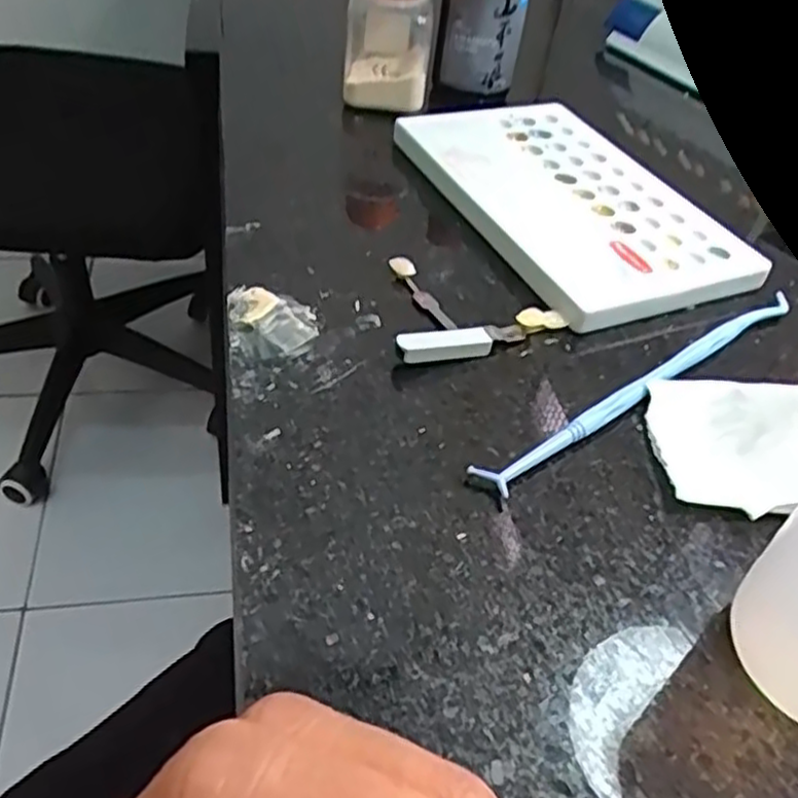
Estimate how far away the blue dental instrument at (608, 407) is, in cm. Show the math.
Edges: (480, 480), (789, 304)
Real size: about 11.8 cm
Size in the image = sqrt((789 - 480)^2 + (480 - 304)^2) = 356 px
Focal length: about 770 px
Distance from the camera = focal length * real size / size in the image = 770 * 11.8 / 356 = 25.5 cm
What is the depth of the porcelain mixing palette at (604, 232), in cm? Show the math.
Edges: (396, 122), (769, 273)
Real size: about 17.4 cm
Size in the image = sqrt((769 - 396)^2 + (273 - 122)^2) = 402 px
Distance from the camera = focal length * real size / size in the image = 770 * 17.4 / 402 = 33.3 cm
